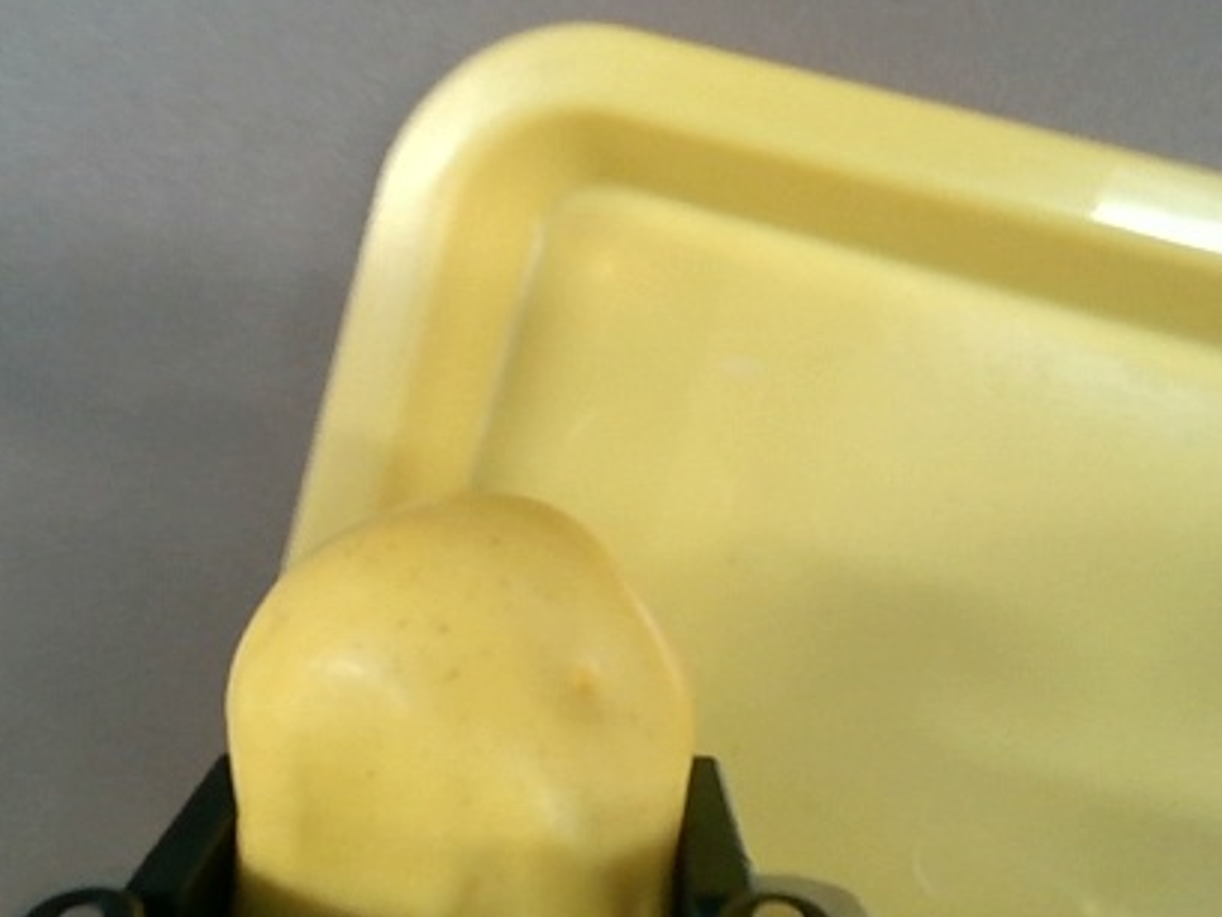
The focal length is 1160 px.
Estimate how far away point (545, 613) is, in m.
0.140
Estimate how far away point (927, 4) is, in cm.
21.2
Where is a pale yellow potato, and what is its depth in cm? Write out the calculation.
Location: (464, 715)
Opposite edges: (240, 812), (679, 812)
Size in the image = 679 − 240 = 439 px
True size ≈ 5.2 cm
Depth = focal length × true size / size in the image = 1160 × 5.2 / 439 = 13.7 cm
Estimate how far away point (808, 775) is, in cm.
22.7
